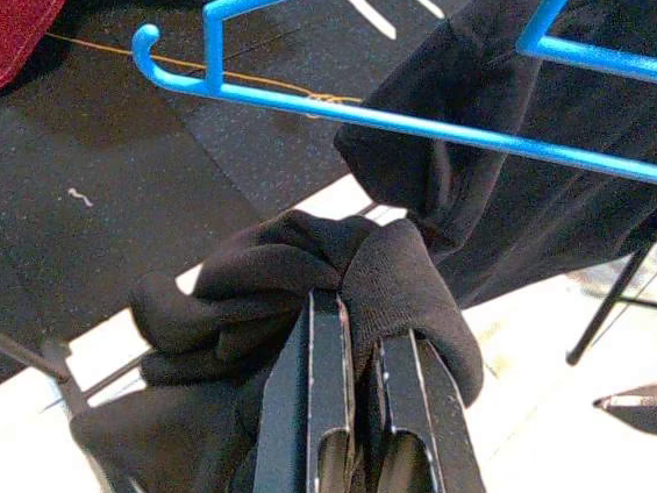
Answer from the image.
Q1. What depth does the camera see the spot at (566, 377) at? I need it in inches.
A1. 38.9 inches.

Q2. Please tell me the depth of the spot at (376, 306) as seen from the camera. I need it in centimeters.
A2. 9.0 centimeters.

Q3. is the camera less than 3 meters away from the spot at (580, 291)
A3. Yes.

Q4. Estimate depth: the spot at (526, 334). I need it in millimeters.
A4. 1018 millimeters.

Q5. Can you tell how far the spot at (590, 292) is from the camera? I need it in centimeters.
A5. 110.5 centimeters.

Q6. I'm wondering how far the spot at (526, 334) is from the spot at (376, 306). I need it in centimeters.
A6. 103.2 centimeters.

